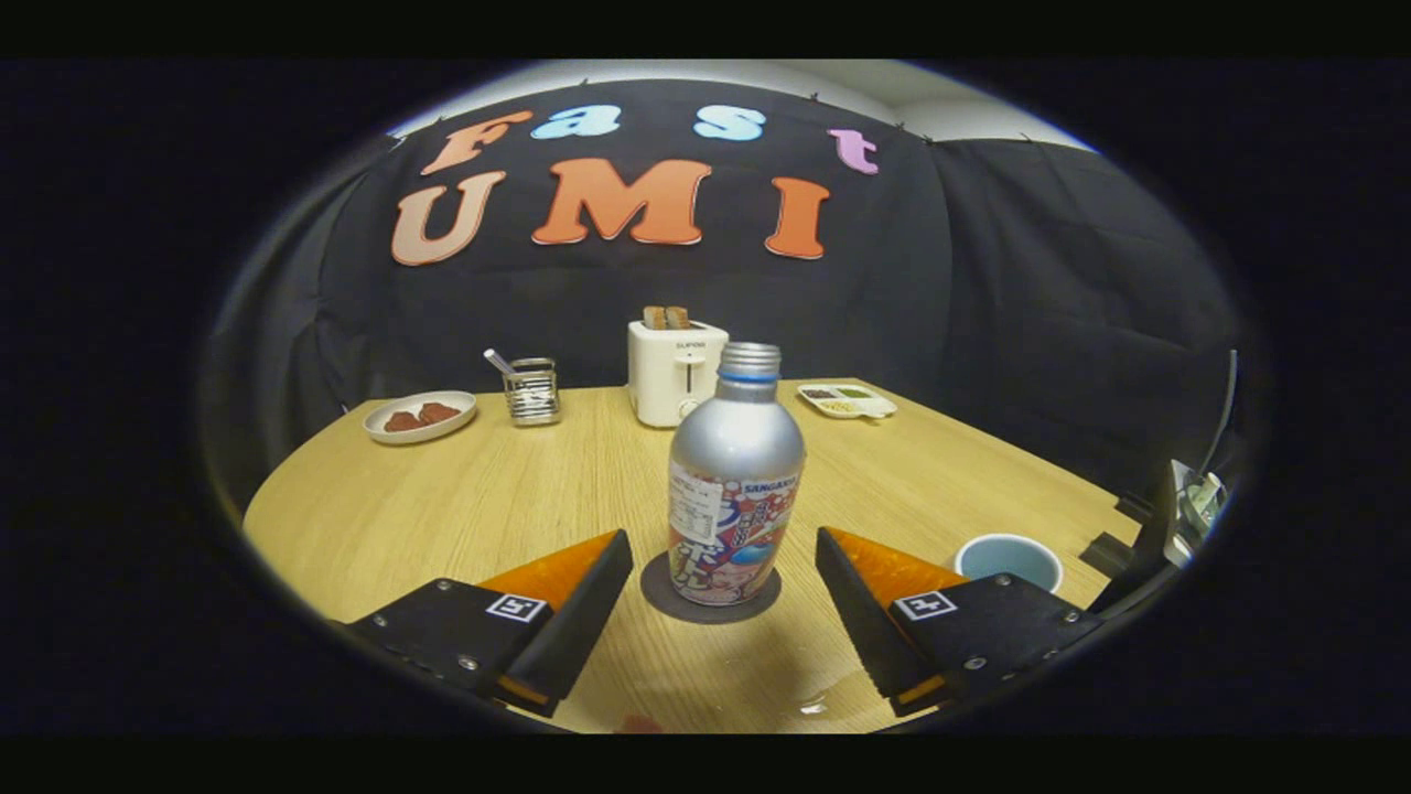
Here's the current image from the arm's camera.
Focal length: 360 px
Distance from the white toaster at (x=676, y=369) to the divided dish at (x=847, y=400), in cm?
32 cm
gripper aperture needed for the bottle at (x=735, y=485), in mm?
60 mm
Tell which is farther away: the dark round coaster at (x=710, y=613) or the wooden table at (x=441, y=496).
the wooden table
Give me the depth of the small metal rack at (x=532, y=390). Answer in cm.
45 cm
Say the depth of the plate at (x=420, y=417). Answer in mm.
414 mm
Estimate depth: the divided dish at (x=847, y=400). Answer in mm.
599 mm
